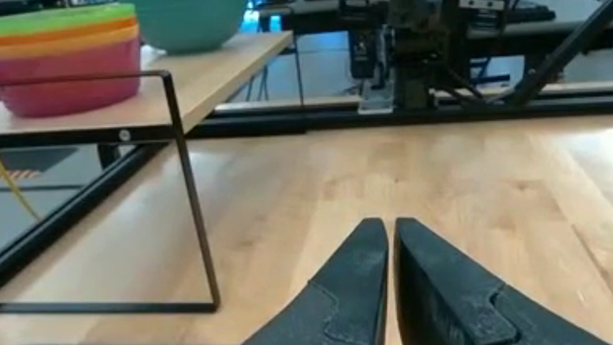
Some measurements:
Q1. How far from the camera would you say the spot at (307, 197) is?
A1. Roughly 56.1 cm

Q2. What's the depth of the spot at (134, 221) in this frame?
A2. Roughly 55.8 cm

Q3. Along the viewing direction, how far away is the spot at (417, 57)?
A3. Roughly 72.2 cm

